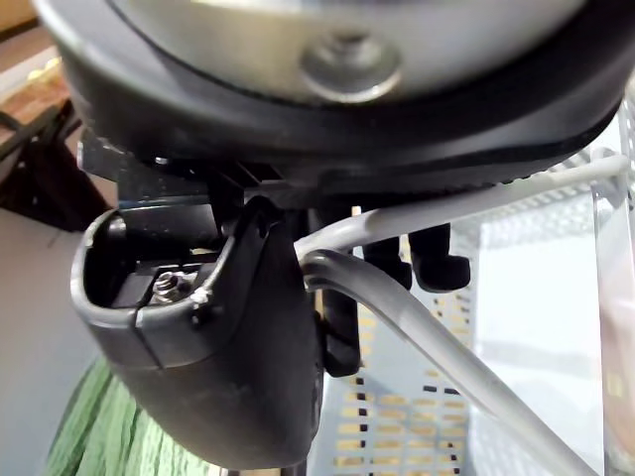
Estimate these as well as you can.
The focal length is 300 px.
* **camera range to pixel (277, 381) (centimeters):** 6.6
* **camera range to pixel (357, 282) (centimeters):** 9.3
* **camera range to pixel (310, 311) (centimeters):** 8.5
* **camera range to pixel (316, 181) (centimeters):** 6.5
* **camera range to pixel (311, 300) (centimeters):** 9.5
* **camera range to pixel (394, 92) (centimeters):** 4.9
